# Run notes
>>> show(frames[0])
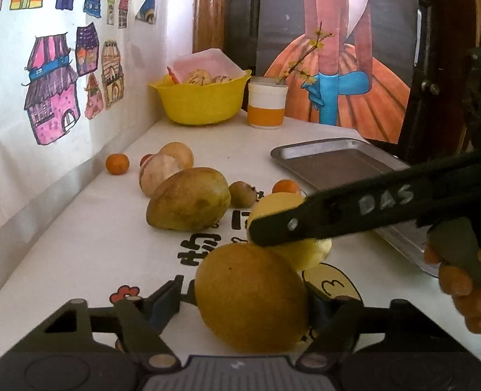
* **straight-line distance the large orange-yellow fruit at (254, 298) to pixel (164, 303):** 4 cm
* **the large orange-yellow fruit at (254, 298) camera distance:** 11 cm
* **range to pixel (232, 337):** 11 cm
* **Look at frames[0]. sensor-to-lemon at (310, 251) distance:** 16 cm
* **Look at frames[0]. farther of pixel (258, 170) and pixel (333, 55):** pixel (333, 55)
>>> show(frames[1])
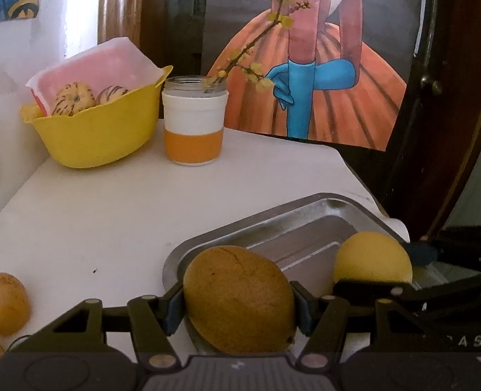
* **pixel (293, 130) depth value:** 71 cm
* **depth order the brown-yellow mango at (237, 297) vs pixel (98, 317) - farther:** the brown-yellow mango at (237, 297)
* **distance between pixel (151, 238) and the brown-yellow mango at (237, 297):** 14 cm
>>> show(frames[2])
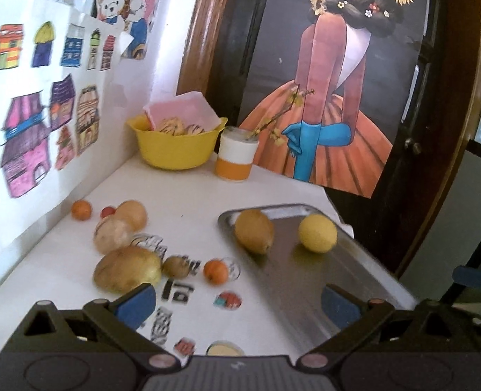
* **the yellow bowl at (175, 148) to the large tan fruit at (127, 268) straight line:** 32 cm
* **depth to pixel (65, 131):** 28 cm
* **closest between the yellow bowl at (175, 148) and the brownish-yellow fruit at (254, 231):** the brownish-yellow fruit
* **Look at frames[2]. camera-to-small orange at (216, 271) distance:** 28 cm
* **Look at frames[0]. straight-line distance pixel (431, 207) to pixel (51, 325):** 15 cm
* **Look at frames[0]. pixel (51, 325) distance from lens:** 6 cm
